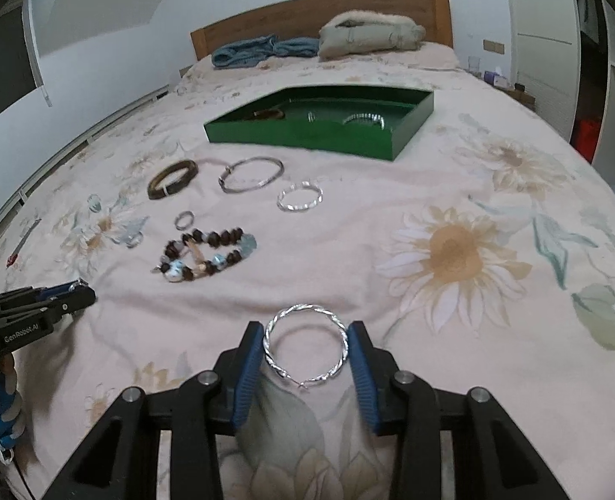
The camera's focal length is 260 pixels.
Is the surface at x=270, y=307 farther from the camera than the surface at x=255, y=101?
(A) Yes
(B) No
B
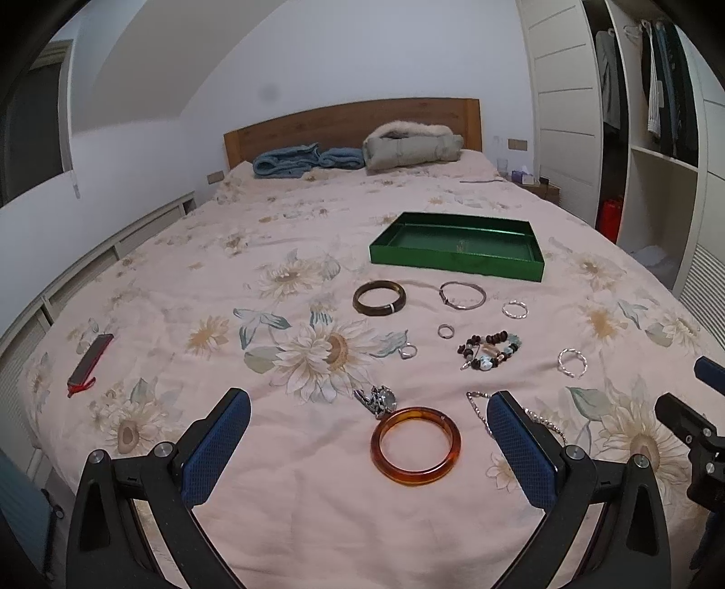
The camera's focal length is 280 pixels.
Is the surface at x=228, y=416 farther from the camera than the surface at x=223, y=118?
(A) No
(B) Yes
A
